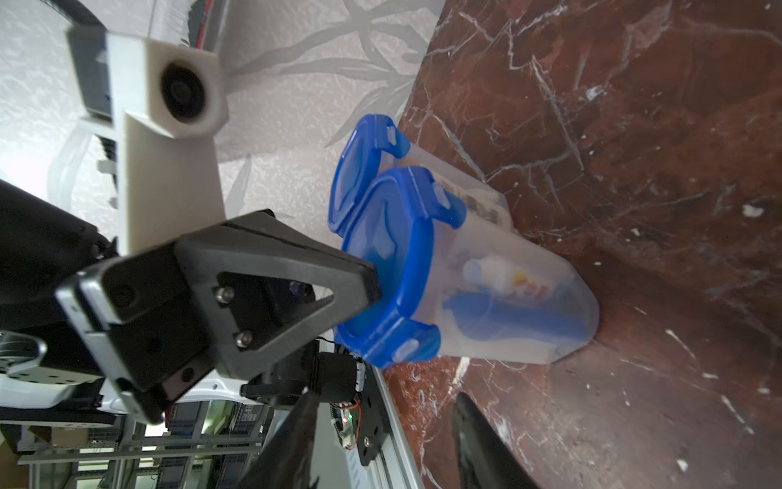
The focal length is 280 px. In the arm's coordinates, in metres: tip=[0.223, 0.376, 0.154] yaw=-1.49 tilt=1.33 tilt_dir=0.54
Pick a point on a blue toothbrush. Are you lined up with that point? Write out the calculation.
Blue toothbrush: pixel (517, 322)
Where the gripper would land, going straight down: (610, 421)
Error right in the image ≈ 0.010 m, ignoring height (the point only appears left of the landing spot because of the viewpoint)
Error up in the image ≈ 0.036 m
Image right, in the arm's axes = (cos(yaw), sin(yaw)) = (cos(-1.49), sin(-1.49)) = (0.081, -0.997)
Image up, in the arm's axes = (-sin(yaw), cos(yaw)) = (0.997, 0.081)
Move = error right × image right + error up × image up = 0.010 × (0.081, -0.997) + 0.036 × (0.997, 0.081) = (0.037, -0.007) m
New position = tip + move = (0.223, 0.376) + (0.037, -0.007) = (0.260, 0.369) m
Distance to move = √(0.037² + (-0.007)²) = 0.038 m
Lined up (within 0.02 m)? 0.038 ≥ 0.02, so no
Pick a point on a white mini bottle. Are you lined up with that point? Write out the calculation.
White mini bottle: pixel (499, 270)
Where the gripper would land, going straight down: (610, 421)
Error right in the image ≈ 0.022 m, ignoring height (the point only appears left of the landing spot because of the viewpoint)
Error up in the image ≈ 0.051 m
Image right, in the arm's axes = (cos(yaw), sin(yaw)) = (cos(-1.49), sin(-1.49)) = (0.081, -0.997)
Image up, in the arm's axes = (-sin(yaw), cos(yaw)) = (0.997, 0.081)
Move = error right × image right + error up × image up = 0.022 × (0.081, -0.997) + 0.051 × (0.997, 0.081) = (0.053, -0.018) m
New position = tip + move = (0.223, 0.376) + (0.053, -0.018) = (0.276, 0.358) m
Distance to move = √(0.053² + (-0.018)²) = 0.056 m
Lined up (within 0.02 m)? 0.056 ≥ 0.02, so no
